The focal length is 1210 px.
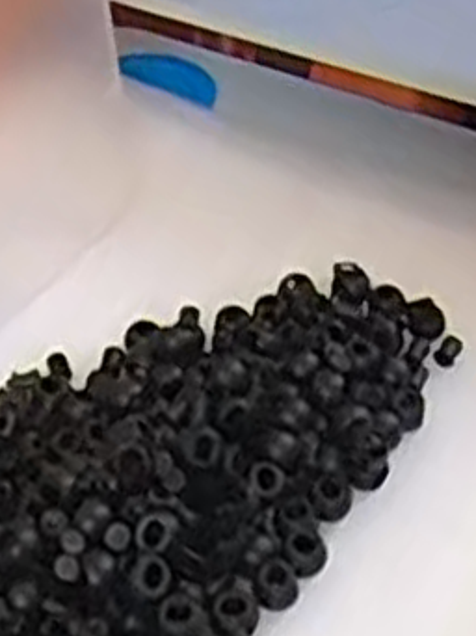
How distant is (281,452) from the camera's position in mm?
494

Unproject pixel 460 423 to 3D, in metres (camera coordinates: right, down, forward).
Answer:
(0.096, 0.045, 0.533)

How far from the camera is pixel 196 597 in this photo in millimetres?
456

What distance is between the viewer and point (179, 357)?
542 millimetres

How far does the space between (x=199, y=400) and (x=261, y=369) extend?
0.105 ft

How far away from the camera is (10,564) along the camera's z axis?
0.448m

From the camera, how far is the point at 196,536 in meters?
0.468

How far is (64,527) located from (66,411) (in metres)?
0.078

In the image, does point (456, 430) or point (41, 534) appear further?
point (456, 430)

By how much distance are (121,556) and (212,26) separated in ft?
1.160

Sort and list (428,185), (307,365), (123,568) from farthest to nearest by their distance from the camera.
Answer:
(428,185)
(307,365)
(123,568)

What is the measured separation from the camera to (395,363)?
20.99 inches

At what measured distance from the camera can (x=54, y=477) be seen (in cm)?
47.7

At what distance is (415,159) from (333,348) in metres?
0.190

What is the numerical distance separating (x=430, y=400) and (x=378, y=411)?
34 millimetres

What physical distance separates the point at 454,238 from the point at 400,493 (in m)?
0.170

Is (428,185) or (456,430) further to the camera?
(428,185)

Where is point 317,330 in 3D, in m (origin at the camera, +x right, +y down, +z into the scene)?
(0.035, 0.005, 0.546)

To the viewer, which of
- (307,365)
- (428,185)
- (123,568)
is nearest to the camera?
(123,568)

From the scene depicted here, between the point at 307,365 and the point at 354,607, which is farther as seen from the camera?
the point at 307,365

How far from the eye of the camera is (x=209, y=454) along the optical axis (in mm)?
478

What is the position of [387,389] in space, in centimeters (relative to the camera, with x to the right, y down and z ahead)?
(6.4, 3.0, 52.3)

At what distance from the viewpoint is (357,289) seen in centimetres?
56.7
